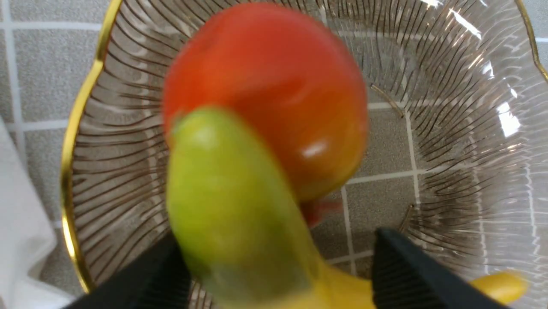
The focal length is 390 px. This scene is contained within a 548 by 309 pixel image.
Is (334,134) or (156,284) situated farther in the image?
(334,134)

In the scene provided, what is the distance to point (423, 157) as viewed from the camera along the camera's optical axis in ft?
0.761

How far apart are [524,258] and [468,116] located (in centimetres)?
10.7

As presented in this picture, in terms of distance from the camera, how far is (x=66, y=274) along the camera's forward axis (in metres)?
0.150

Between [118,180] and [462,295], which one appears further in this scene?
[118,180]

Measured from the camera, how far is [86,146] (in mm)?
152

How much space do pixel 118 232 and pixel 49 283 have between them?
3.0 centimetres

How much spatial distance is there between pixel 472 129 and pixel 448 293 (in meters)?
0.201

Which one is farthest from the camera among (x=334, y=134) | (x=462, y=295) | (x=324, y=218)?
(x=324, y=218)

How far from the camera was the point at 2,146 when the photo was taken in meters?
0.142

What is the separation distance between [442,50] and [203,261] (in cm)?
21.2

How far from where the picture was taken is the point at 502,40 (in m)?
0.270

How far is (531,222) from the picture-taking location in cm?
27.2

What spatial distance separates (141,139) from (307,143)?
0.081 m

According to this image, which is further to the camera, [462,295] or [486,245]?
[486,245]

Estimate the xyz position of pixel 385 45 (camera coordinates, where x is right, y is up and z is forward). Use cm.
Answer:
(6.3, 6.5, 22.3)

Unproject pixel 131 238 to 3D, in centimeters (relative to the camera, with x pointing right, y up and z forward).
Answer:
(-5.9, -3.2, 15.9)

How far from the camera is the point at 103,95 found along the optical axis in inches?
6.18

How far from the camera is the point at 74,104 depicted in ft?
0.506

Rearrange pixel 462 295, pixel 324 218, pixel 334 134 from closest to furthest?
pixel 462 295 < pixel 334 134 < pixel 324 218

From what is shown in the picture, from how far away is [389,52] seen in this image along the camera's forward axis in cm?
22.4

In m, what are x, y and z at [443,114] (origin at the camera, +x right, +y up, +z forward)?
(0.104, 0.028, 0.241)

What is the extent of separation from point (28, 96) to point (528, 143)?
30.2cm
